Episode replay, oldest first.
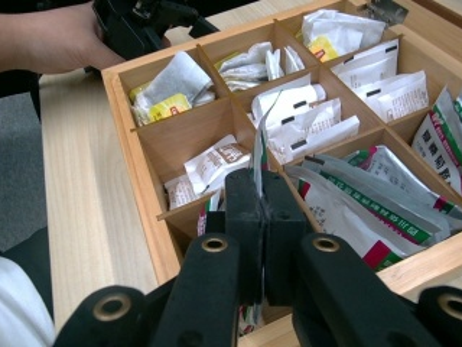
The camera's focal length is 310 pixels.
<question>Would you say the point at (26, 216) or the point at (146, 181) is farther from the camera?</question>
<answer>The point at (26, 216)</answer>
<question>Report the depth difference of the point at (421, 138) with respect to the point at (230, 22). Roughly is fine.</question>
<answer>Roughly -8 in</answer>
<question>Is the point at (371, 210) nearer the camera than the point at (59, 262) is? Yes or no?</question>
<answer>Yes</answer>
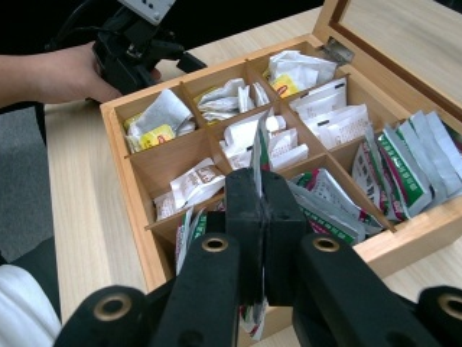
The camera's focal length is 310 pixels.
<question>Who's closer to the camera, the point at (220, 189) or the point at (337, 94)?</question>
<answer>The point at (220, 189)</answer>
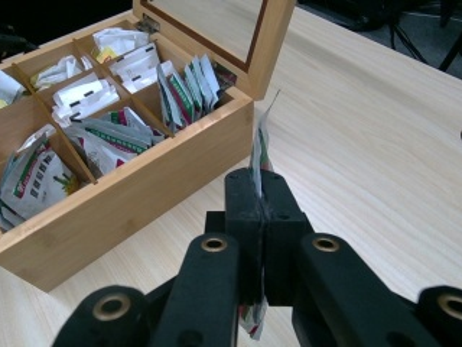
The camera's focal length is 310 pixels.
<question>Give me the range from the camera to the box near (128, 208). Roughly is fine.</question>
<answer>Roughly 10 in</answer>
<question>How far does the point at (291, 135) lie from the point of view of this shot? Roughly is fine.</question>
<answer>Roughly 14 in</answer>
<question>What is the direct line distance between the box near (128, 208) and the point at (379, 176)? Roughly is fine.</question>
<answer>Roughly 10 in</answer>
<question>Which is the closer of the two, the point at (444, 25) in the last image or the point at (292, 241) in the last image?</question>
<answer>The point at (292, 241) in the last image</answer>
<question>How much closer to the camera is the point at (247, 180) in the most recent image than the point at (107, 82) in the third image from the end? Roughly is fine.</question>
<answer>5 in</answer>
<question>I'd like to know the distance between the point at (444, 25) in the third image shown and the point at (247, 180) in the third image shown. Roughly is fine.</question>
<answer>Roughly 79 in</answer>
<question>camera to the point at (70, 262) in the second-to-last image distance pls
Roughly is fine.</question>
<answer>Roughly 11 in</answer>
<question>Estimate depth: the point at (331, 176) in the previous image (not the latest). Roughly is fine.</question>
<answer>Roughly 9 in</answer>
